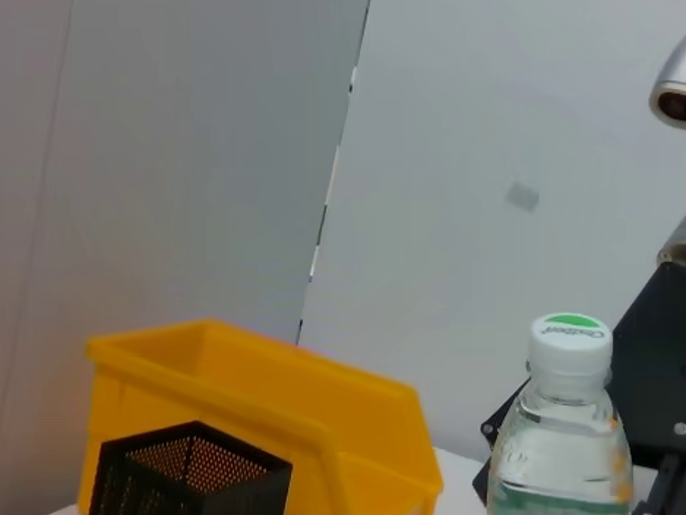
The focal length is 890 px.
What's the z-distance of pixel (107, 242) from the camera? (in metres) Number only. 0.635
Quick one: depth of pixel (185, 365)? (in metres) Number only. 0.668
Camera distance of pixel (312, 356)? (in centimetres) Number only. 65.9
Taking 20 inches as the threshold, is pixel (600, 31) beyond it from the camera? Yes
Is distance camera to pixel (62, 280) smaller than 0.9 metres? Yes
